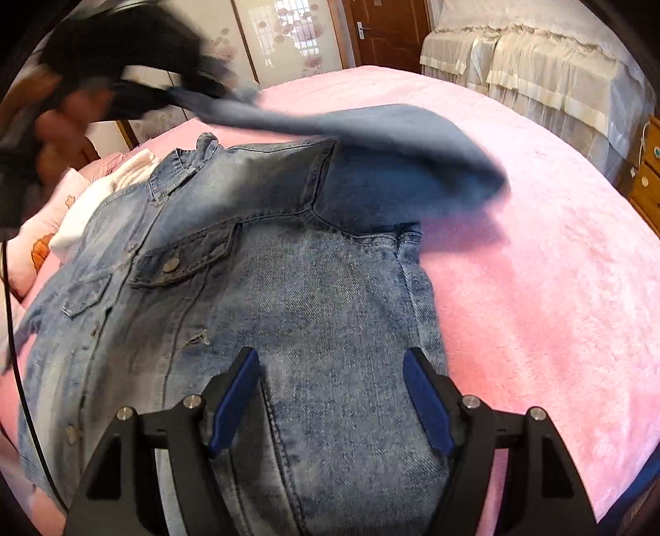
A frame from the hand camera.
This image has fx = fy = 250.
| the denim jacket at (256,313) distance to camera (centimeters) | 13.5 |
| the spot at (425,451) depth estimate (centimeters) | 7.8 |
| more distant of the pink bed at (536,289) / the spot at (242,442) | pink bed at (536,289) |
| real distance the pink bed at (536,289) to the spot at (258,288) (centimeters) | 17.1 |
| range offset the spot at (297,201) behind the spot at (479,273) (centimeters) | 6.6 |
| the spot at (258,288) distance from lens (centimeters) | 14.7 |
